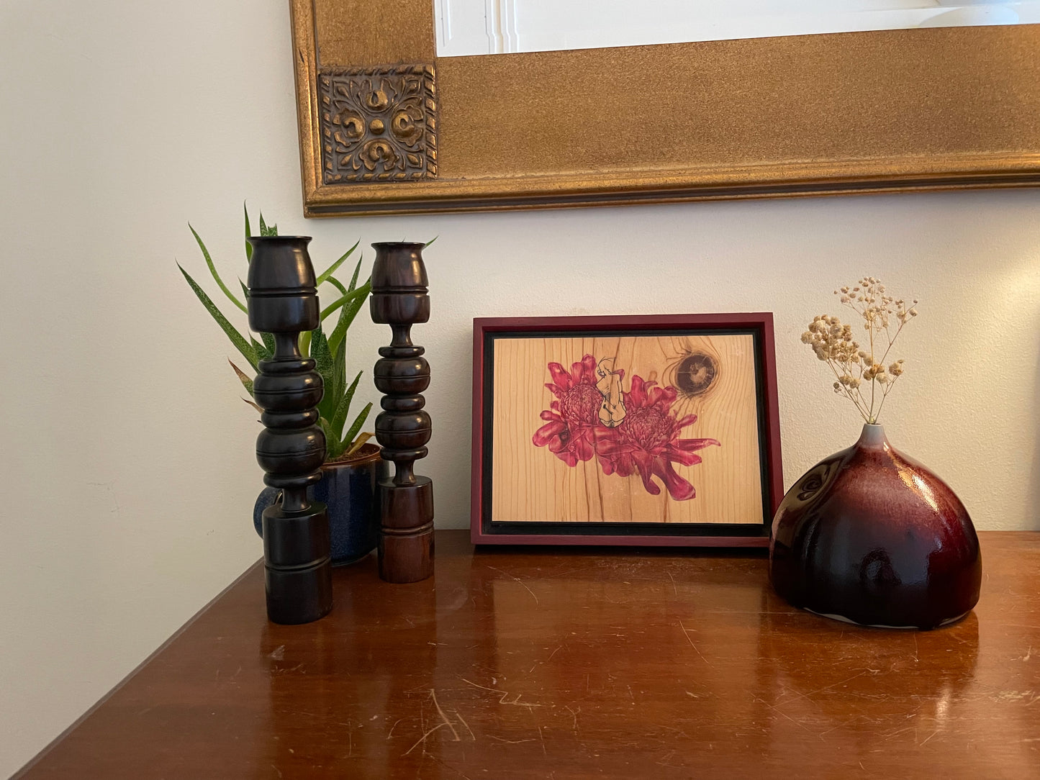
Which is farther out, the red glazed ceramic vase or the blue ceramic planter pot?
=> the blue ceramic planter pot
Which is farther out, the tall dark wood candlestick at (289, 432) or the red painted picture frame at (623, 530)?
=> the red painted picture frame
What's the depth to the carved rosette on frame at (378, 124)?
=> about 0.768 m
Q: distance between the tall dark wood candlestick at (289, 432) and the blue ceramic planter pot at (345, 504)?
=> about 0.104 m
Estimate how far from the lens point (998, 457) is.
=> about 0.774 m
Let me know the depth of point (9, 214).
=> about 0.827 m
